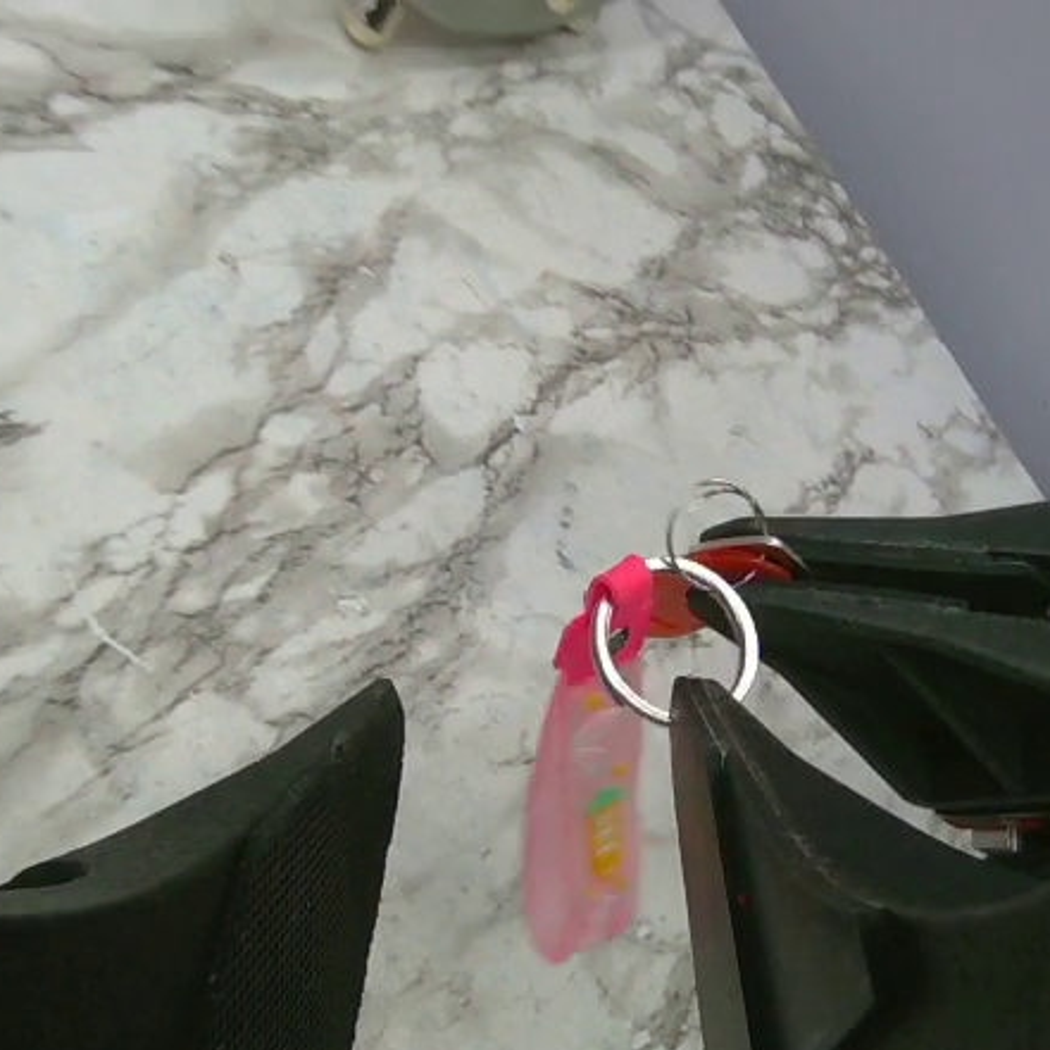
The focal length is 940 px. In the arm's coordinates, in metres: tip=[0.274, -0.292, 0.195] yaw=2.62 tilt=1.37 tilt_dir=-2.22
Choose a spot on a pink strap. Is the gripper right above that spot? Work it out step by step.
Pink strap: at (625, 584)
Going straight down, the gripper lands at: (246, 865)
Gap right in the image ≈ 0.013 m
Gap up in the image ≈ 0.021 m
Image right, in the arm's axes = (cos(yaw), sin(yaw)) = (cos(2.62), sin(2.62)) = (-0.867, 0.498)
Image up, in the arm's axes = (-sin(yaw), cos(yaw)) = (-0.498, -0.867)
Move = gap right × image right + gap up × image up = 0.013 × (-0.867, 0.498) + 0.021 × (-0.498, -0.867) = (-0.022, -0.012) m
Target = tip + move = (0.274, -0.292) + (-0.022, -0.012) = (0.252, -0.304) m
Length of the move = √((-0.022)² + (-0.012)²) = 0.025 m
Lined up (within 0.02 m)? 0.025 ≥ 0.02, so no
